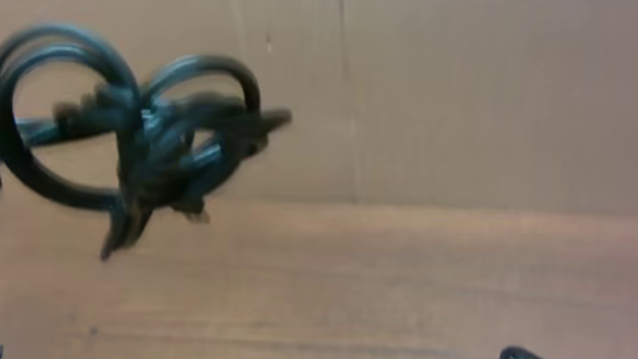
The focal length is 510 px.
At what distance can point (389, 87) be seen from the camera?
640mm

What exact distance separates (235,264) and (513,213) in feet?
1.121

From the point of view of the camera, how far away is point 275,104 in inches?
27.11

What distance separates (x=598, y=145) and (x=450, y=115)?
0.158 m

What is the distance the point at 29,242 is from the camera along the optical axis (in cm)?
70.1

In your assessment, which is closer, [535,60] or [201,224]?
[535,60]

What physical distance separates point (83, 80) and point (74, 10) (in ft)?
0.349

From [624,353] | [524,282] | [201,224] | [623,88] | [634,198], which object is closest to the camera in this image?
[624,353]

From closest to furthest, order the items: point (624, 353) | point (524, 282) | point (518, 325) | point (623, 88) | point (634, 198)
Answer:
1. point (624, 353)
2. point (518, 325)
3. point (524, 282)
4. point (623, 88)
5. point (634, 198)

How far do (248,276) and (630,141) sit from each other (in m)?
0.443

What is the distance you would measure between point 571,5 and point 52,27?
0.685 metres

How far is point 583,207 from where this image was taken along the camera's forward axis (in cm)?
64.3

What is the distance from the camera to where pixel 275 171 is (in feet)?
2.405

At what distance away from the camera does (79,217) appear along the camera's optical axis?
759 mm

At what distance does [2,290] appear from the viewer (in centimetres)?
59.8

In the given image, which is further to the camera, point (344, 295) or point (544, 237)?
point (544, 237)

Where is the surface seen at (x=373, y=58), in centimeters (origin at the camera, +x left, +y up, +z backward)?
(-6.3, 14.6, -63.1)

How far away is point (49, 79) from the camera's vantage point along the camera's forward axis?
0.769 m

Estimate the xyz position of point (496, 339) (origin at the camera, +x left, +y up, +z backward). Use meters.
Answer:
(-0.153, -0.141, -0.471)

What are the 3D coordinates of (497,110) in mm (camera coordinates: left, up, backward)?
(-202, 79, -620)

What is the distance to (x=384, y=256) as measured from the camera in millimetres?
598

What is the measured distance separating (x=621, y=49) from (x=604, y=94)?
0.048 m

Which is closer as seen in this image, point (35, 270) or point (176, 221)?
point (35, 270)
